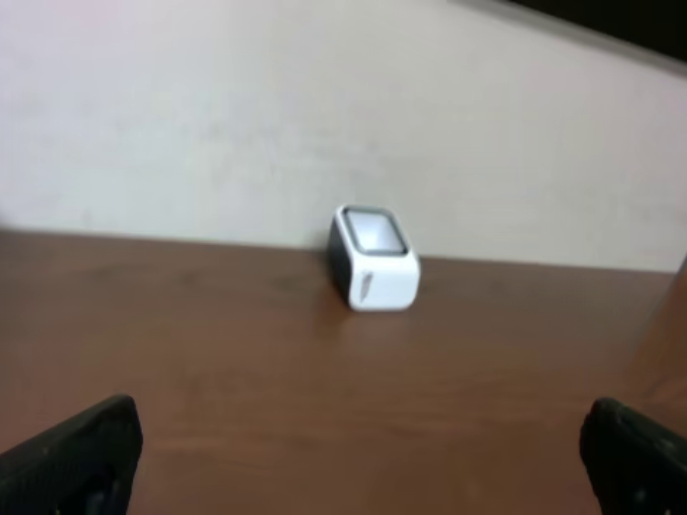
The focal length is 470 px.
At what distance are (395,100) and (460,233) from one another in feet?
0.81

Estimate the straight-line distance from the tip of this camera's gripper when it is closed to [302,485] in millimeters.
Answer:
253

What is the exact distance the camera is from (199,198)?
1.969 ft

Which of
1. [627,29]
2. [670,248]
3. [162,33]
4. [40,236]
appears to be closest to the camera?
[162,33]

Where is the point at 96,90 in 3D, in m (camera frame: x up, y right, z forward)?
(0.183, -0.270, 0.515)

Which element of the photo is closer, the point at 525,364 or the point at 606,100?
the point at 525,364

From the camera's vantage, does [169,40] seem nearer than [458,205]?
Yes

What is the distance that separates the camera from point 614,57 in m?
0.69

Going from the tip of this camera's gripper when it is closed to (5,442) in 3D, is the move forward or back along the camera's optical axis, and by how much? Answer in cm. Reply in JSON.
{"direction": "forward", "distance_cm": 20.4}

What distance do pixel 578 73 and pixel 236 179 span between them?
0.53 meters

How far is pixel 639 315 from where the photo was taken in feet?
2.38

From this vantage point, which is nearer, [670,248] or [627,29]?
[627,29]

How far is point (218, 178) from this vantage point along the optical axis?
0.60m

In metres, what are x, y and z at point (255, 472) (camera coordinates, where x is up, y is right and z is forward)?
(-0.146, -0.059, 0.316)

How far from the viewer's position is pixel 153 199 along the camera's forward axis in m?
0.58

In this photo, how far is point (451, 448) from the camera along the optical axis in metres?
0.38

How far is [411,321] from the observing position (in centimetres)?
55.2

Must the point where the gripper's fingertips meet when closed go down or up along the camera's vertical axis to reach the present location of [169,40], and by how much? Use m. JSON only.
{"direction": "up", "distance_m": 0.272}

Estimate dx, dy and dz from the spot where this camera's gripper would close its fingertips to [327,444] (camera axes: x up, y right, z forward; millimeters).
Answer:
(-108, -14, 257)

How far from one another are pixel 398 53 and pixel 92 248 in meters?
0.44

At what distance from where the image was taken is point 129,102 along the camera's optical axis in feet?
1.74

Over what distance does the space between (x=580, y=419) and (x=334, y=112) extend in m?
0.45

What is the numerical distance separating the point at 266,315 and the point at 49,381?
0.664ft

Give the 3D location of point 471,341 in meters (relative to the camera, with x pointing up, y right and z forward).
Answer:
(-0.098, 0.150, 0.537)

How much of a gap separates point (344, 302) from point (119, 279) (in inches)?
9.71

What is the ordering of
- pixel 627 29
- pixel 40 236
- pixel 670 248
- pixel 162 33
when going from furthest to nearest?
pixel 670 248, pixel 627 29, pixel 40 236, pixel 162 33

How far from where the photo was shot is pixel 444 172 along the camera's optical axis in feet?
2.27
